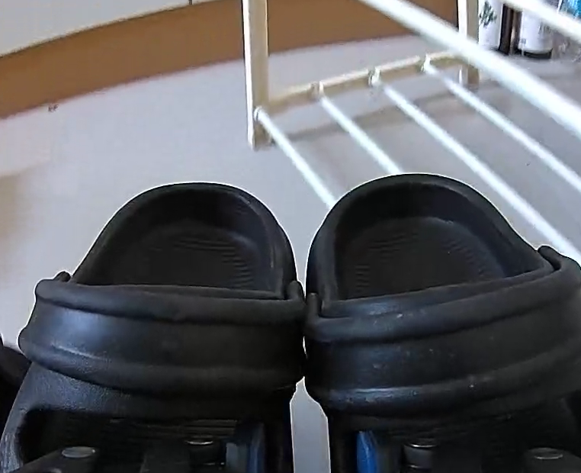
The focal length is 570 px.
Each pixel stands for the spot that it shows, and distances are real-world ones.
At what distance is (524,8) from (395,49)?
0.460 metres

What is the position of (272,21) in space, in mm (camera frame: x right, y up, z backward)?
(-25, 282, -708)

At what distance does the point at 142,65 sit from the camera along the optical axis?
28.20 inches

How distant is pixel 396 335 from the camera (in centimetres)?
10.9

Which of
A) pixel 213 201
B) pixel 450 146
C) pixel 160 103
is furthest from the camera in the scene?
pixel 160 103

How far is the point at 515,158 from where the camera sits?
514 mm

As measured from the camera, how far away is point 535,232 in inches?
17.13

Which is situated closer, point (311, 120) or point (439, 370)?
point (439, 370)

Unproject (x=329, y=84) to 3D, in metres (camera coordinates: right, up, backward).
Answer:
(0.038, 0.156, -0.566)

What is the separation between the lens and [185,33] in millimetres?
696

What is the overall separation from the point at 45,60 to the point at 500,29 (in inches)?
23.44

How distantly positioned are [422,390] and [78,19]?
68.7 centimetres

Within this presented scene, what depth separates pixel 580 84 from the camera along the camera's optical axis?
628 millimetres

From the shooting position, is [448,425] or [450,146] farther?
[450,146]

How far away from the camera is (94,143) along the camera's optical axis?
621 millimetres

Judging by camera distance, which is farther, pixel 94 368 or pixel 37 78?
pixel 37 78

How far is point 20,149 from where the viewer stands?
64.4 cm

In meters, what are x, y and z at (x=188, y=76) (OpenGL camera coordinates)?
(-0.134, 0.211, -0.719)

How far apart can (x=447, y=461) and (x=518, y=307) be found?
1.55 inches

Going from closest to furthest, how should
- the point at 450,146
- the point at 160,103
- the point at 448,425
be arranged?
the point at 448,425
the point at 450,146
the point at 160,103

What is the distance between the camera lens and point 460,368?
10.6 centimetres

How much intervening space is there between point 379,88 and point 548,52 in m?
0.283

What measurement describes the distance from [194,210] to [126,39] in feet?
1.822
